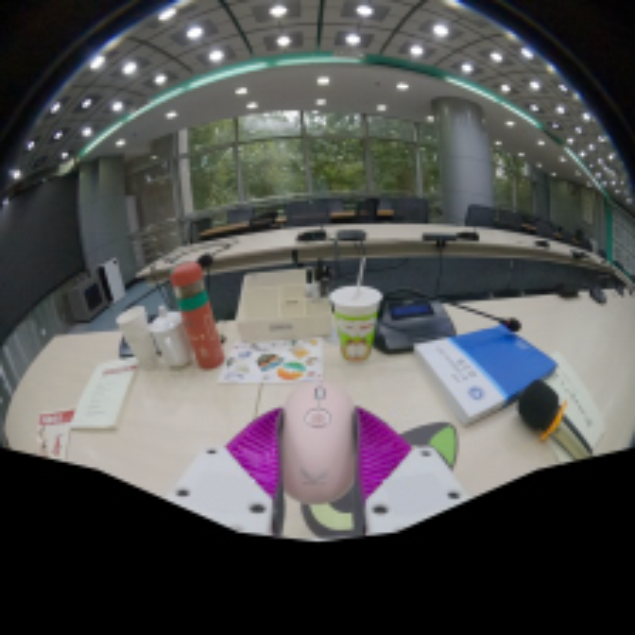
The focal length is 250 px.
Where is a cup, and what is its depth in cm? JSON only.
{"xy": [355, 307], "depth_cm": 41.0}
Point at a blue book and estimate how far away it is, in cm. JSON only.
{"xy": [480, 372], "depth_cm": 36.9}
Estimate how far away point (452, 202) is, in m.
3.328
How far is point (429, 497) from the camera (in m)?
0.062
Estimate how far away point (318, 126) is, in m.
4.026
